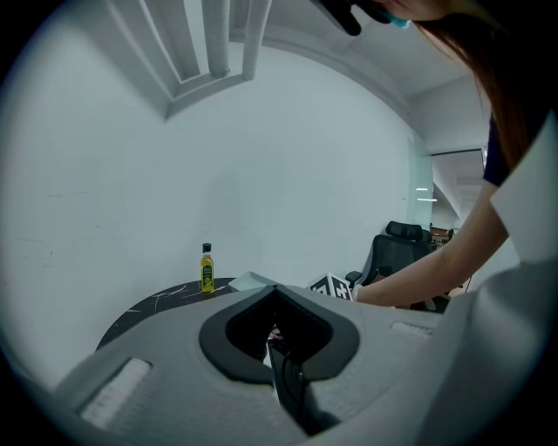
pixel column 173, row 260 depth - 72 cm
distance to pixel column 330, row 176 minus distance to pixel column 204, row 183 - 18 cm
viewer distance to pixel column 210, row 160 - 71 cm
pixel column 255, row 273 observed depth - 65 cm
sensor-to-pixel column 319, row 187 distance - 90 cm
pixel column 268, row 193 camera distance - 82 cm
